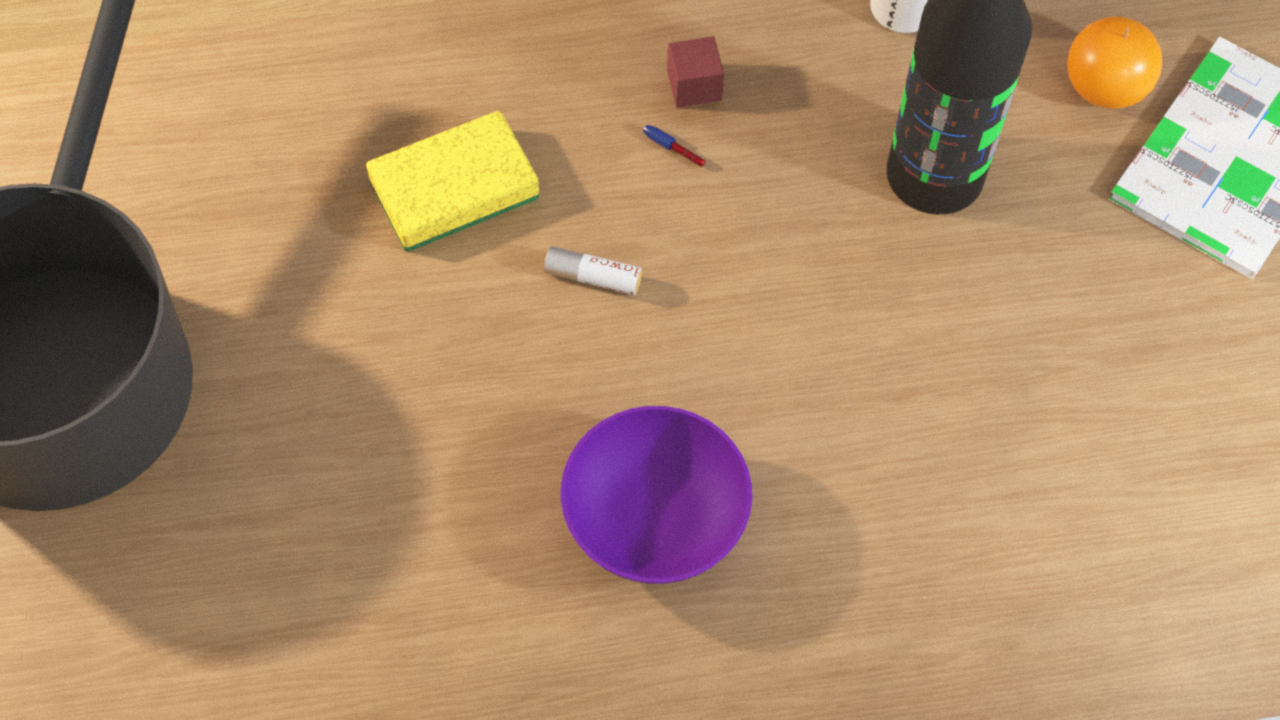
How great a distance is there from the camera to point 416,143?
1438mm

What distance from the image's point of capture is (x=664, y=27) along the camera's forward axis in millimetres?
1523

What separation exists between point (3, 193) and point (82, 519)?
232 mm

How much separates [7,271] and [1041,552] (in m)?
0.771

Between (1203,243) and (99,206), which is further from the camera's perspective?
(1203,243)

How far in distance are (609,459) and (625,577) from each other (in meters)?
0.101

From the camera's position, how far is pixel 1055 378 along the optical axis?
4.537 ft

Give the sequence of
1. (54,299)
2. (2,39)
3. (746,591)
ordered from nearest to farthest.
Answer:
(746,591) → (54,299) → (2,39)

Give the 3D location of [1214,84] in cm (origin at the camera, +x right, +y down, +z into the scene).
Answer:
(45.1, -21.6, 149.1)

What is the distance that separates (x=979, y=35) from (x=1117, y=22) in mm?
239

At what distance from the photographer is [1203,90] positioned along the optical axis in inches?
58.60

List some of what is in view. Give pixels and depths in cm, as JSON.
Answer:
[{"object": "battery", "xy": [592, 270], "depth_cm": 139.7}, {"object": "book", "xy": [1215, 162], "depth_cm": 145.8}]

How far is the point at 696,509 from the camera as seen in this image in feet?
4.356

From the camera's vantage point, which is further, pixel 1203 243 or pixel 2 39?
pixel 2 39

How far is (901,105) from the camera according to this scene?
138.6 cm

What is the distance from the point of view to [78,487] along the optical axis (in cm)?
130.2

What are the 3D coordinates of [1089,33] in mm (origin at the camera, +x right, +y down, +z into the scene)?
(344, -250, 1456)

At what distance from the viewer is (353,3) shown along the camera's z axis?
2.296m
